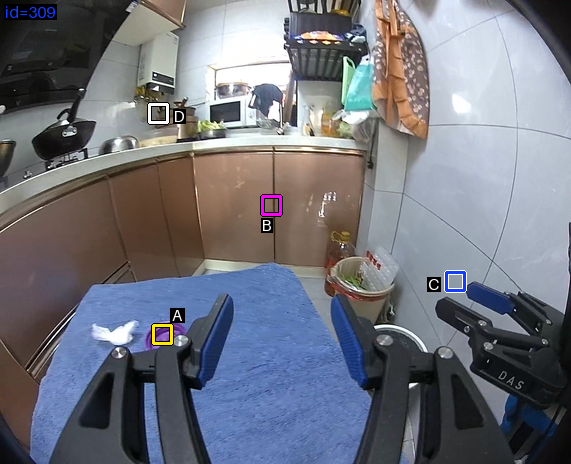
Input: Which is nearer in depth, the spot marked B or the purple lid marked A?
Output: The purple lid marked A
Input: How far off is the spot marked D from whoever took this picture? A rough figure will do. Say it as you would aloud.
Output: One hundred twenty-three centimetres
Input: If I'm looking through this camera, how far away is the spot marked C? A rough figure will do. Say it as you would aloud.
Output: Forty-six centimetres
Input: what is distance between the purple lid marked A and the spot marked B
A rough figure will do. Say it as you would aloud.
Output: Eighty-nine centimetres
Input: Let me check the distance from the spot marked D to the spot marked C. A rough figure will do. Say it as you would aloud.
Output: One hundred ninety-two centimetres
